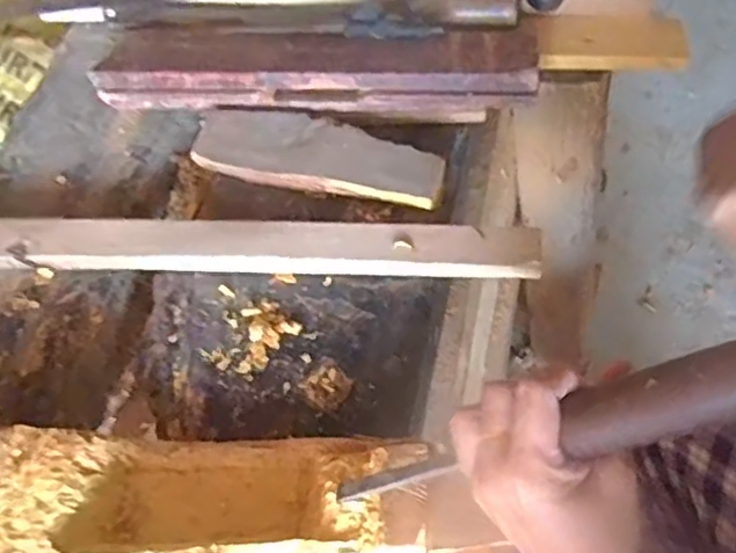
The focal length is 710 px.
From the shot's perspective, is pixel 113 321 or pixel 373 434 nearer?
pixel 373 434

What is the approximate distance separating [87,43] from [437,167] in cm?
37.6

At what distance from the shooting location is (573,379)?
33.0 cm

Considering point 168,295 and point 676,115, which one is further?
point 676,115

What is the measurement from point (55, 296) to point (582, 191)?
21.22 inches

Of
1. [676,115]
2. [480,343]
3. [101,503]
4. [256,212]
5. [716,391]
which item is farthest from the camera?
[676,115]

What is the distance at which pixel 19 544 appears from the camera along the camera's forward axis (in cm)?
44.3

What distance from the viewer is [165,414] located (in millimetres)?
521

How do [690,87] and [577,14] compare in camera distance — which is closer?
[577,14]

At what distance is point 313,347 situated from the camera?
52.1cm

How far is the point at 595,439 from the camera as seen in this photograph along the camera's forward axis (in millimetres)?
314

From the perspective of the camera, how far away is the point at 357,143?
582 mm

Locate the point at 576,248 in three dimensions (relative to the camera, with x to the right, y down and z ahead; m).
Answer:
(0.275, -0.037, 0.910)

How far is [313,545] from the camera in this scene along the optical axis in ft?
1.342

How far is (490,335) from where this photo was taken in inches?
29.13

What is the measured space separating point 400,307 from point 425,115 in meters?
0.174

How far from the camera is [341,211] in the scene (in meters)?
0.581

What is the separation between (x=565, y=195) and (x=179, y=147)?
41.7 centimetres

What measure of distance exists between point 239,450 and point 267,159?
234 mm

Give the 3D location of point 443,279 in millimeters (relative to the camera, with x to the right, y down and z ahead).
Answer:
(58, 3, 537)

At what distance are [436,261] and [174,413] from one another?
0.701ft

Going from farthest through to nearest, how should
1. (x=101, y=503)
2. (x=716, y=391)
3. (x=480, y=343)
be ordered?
1. (x=480, y=343)
2. (x=101, y=503)
3. (x=716, y=391)

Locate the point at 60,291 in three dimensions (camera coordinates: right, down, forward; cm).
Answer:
(-22.8, 1.4, 58.1)
